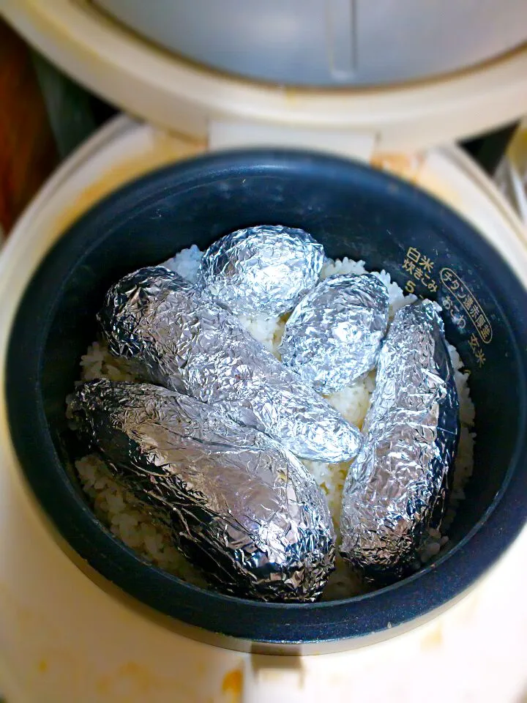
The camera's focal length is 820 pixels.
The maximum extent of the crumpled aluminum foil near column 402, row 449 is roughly 0.13 m.
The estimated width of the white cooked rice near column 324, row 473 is 0.19 m.
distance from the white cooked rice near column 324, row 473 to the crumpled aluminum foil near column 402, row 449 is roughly 0.05 m
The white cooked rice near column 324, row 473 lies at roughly 0.39 m from the camera.
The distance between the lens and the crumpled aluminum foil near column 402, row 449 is 0.36 m.
